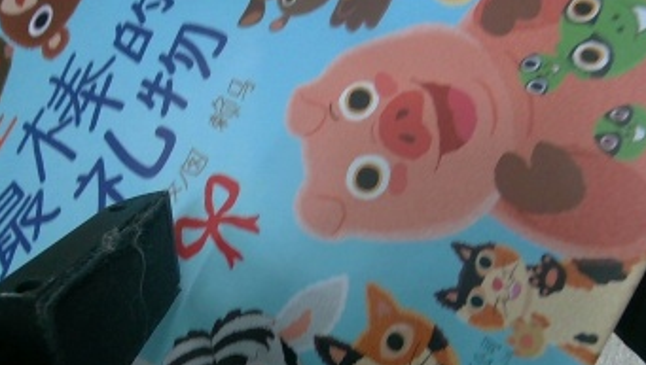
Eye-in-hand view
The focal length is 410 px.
the spot at (357, 4) range from camera (centimeters) = 9.0
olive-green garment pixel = Not in the image.
the spot at (290, 341) distance from viewpoint (centimeters) = 7.6
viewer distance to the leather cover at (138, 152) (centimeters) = Not in this picture.
cover pixel = (412, 139)
